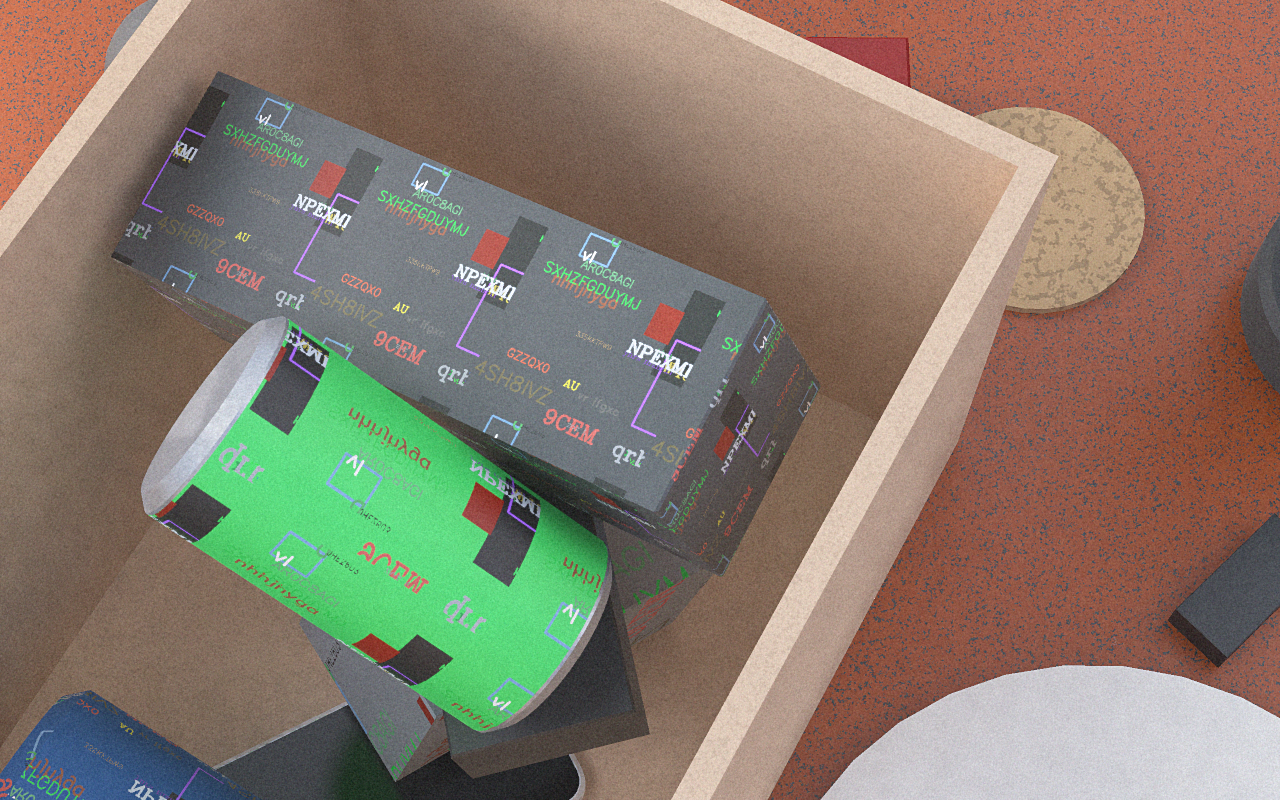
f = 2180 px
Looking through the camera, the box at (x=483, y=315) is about 62.4 centimetres away.
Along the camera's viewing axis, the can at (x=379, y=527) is 58.7 centimetres out.
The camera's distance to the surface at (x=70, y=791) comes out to 68.0 centimetres.
